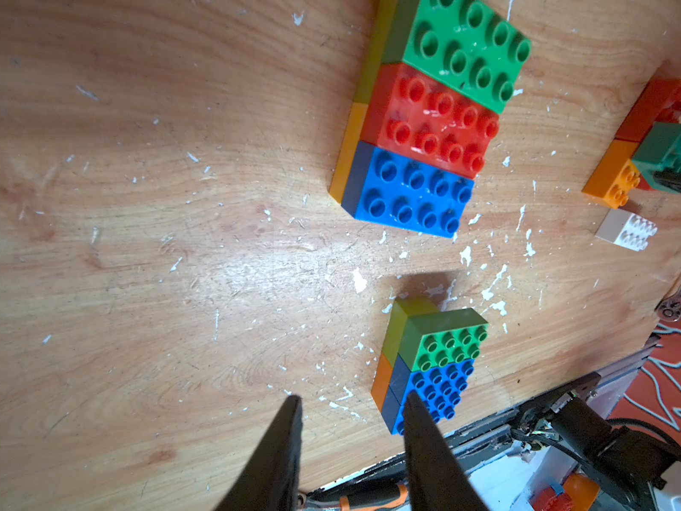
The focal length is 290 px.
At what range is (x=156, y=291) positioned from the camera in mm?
155

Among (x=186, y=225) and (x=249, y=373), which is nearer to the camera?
(x=186, y=225)

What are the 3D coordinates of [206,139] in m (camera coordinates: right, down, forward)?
(-0.061, -0.050, 0.133)

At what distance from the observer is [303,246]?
0.574ft

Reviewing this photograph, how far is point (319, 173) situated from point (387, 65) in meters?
0.06

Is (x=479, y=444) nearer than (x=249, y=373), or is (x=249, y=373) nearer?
(x=249, y=373)

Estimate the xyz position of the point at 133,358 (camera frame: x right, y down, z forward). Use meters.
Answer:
(-0.115, 0.054, 0.167)

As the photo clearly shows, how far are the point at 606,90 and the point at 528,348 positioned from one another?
26.6 cm

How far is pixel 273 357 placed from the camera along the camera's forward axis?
20.3cm

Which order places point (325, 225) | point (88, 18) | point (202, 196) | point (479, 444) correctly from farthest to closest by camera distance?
1. point (479, 444)
2. point (325, 225)
3. point (202, 196)
4. point (88, 18)

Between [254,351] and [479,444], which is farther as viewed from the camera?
[479,444]

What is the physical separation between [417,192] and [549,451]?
0.72 meters

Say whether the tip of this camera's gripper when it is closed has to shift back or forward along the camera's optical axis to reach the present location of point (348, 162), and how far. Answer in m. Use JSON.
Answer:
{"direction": "forward", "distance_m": 0.049}

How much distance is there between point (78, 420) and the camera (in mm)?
171

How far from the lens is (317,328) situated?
8.13 inches

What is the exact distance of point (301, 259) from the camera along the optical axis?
178 millimetres

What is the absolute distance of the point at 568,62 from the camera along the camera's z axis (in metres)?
0.19

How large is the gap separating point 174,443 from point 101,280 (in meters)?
0.12

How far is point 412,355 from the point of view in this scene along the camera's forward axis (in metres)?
0.20

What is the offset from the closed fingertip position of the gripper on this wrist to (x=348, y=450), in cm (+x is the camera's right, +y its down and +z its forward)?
(0.4, 13.2, 19.2)

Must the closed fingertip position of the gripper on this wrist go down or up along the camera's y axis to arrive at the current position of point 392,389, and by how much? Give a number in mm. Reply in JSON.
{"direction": "down", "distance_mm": 52}

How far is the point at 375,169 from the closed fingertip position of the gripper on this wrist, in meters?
0.09

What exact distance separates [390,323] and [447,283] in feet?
0.19

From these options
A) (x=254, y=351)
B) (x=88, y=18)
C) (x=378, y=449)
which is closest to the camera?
(x=88, y=18)

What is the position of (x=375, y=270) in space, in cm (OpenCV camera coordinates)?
(2.6, 0.9, 20.4)

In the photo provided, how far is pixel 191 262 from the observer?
0.15 metres

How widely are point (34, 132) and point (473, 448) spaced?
527 mm
